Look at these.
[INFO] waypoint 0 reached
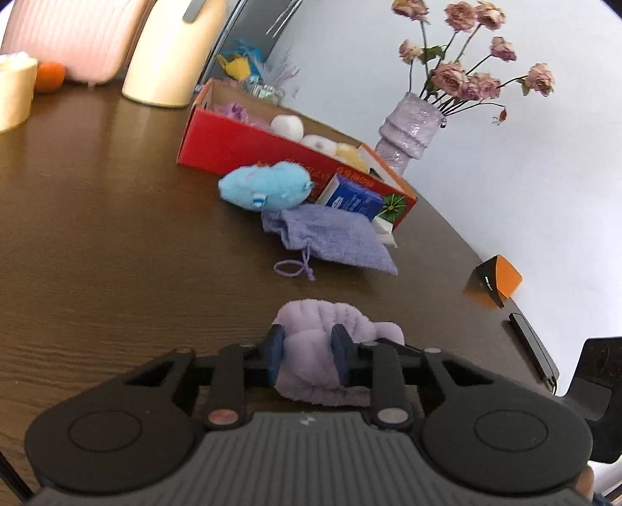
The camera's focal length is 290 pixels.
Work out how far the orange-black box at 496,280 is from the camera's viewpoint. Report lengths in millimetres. about 525 millimeters
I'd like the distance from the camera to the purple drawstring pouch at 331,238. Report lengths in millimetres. about 271 millimeters
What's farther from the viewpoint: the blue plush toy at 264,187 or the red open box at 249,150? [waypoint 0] the red open box
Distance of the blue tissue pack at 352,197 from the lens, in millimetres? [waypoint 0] about 338 millimeters
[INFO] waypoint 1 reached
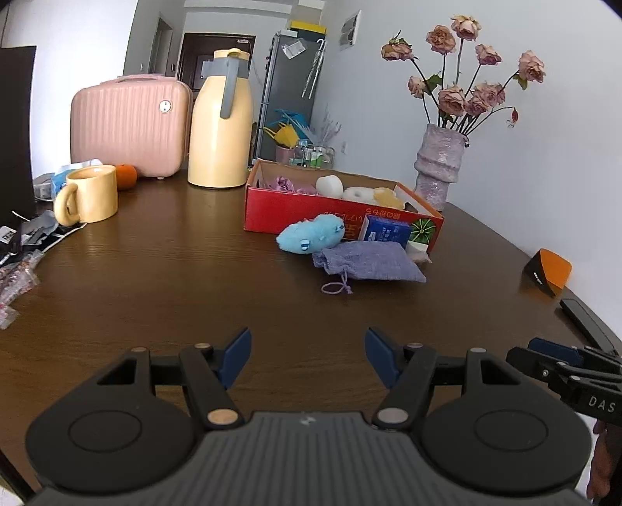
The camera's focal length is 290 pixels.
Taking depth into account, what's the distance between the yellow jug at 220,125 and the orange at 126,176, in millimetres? about 224 millimeters
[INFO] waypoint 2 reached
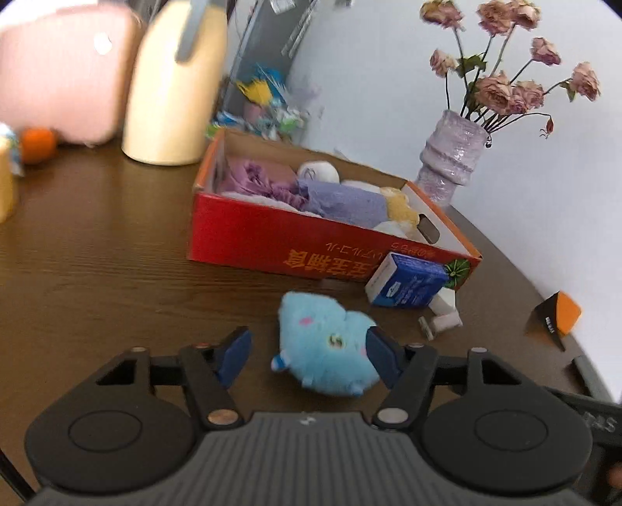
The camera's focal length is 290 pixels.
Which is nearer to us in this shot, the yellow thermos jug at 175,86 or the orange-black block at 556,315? the yellow thermos jug
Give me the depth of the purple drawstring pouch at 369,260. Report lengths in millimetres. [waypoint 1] about 353 millimeters
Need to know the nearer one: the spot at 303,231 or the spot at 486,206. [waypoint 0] the spot at 303,231
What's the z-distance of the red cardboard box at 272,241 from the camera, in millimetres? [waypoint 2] about 245 millimeters
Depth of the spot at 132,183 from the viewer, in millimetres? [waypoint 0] about 226 millimeters
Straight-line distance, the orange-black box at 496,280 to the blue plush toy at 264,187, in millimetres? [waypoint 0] about 527 millimeters
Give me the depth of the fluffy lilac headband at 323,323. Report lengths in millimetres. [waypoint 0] about 144 millimeters
